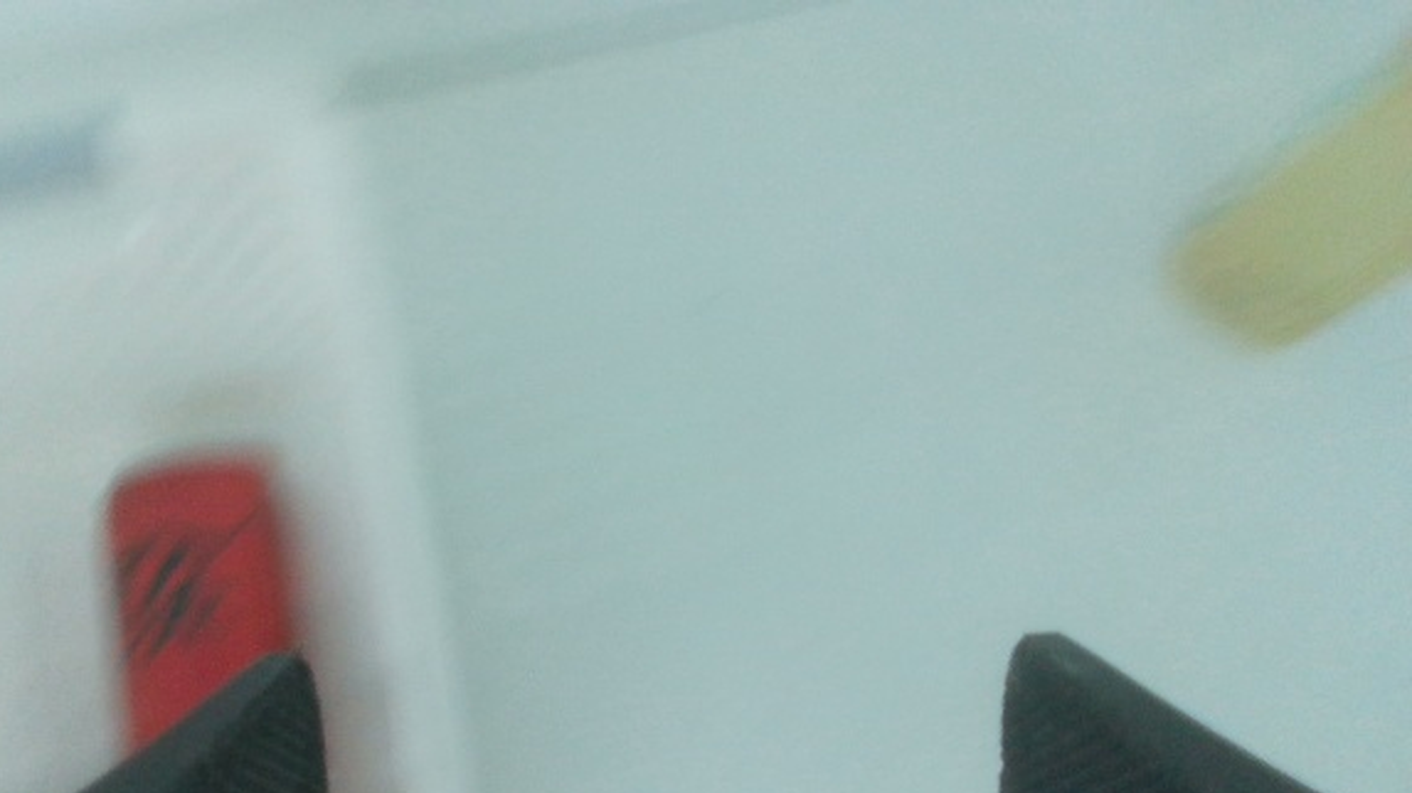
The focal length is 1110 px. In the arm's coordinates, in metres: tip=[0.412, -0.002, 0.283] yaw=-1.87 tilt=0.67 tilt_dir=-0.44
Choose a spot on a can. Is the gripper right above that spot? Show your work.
Can: pixel (198, 604)
Going straight down, the gripper lands at: (562, 770)
Gap right in the picture: about -0.105 m
Gap up in the picture: about 0.047 m
Picture right, in the arm's axes = (cos(yaw), sin(yaw)) = (cos(-1.87), sin(-1.87)) = (-0.295, -0.956)
Picture up, in the arm's axes = (-sin(yaw), cos(yaw)) = (0.956, -0.295)
Move = gap right * picture right + gap up * picture up = -0.105 * (-0.295, -0.956) + 0.047 * (0.956, -0.295) = (0.076, 0.087) m
Goal = tip + move = (0.412, -0.002) + (0.076, 0.087) = (0.488, 0.085) m
Length of the move = sqrt(0.076^2 + 0.087^2) = 0.116 m
Lined up (within 0.02 m)? 0.116 >= 0.02, so no
